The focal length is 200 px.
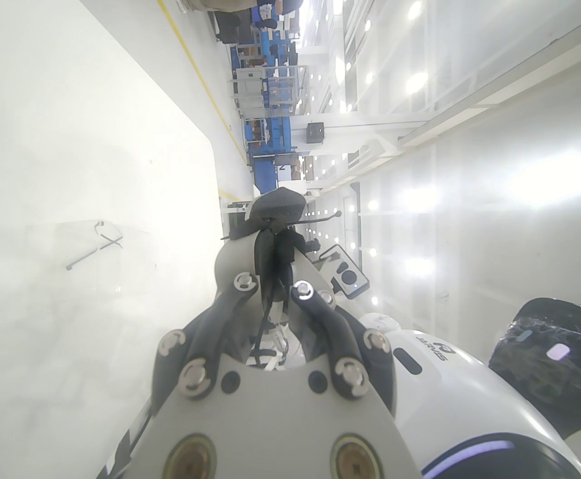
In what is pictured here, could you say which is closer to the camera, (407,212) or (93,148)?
(93,148)

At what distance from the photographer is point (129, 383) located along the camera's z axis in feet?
0.998

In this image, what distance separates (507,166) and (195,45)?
4.625 m

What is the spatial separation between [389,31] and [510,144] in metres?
3.317

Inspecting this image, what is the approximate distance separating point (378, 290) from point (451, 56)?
16.584 ft

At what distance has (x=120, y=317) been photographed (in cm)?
30.2

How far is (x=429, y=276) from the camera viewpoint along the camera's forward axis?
4.334m

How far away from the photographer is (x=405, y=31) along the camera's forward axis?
3891 millimetres

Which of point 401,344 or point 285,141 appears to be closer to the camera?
point 401,344

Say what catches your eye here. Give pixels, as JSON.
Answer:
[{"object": "tie", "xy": [317, 220]}]

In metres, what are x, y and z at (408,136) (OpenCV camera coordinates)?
(2.769, -2.167, 4.342)

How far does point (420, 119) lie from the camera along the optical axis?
4177 mm

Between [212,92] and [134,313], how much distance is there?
3.515 m

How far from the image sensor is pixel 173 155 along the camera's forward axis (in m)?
0.496

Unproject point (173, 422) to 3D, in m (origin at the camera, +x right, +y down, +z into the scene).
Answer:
(-0.028, 0.048, 0.053)

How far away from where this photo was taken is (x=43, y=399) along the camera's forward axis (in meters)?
0.199

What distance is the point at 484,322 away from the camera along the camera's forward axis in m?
3.543

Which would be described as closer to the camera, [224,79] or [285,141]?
[224,79]
